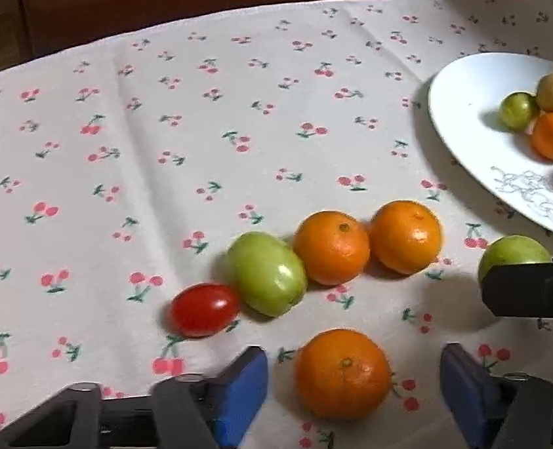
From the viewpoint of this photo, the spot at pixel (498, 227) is 22.8 centimeters away.
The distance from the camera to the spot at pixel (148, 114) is 27.6 centimeters.
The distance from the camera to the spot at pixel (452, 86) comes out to 29.5 centimeters.
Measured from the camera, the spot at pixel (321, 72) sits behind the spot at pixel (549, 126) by 6.4 centimeters.
